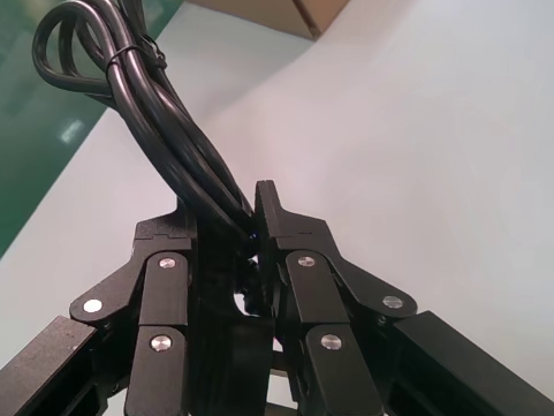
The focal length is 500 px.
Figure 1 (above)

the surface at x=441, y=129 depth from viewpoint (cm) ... 27.1
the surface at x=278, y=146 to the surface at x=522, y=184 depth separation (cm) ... 8.2
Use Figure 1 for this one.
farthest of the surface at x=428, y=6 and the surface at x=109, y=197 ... surface at x=109, y=197
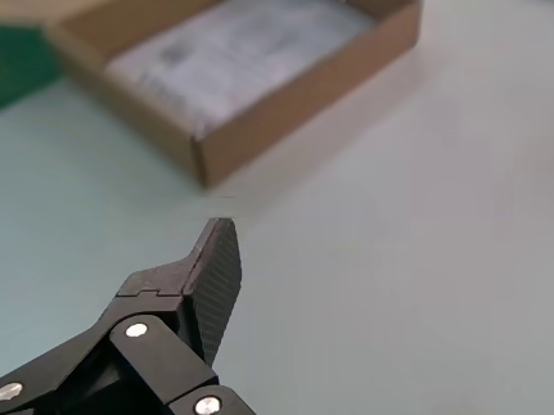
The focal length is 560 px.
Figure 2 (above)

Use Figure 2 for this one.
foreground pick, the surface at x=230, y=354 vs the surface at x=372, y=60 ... surface at x=230, y=354
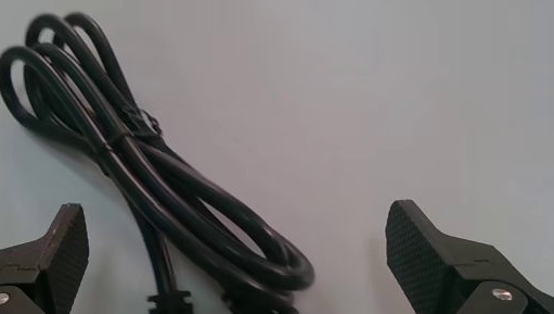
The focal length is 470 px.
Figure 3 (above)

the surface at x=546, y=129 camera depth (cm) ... 21.7
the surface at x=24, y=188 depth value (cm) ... 20.0
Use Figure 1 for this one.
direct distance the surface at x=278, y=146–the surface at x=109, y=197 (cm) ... 15.3
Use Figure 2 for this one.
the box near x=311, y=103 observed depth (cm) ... 46.7
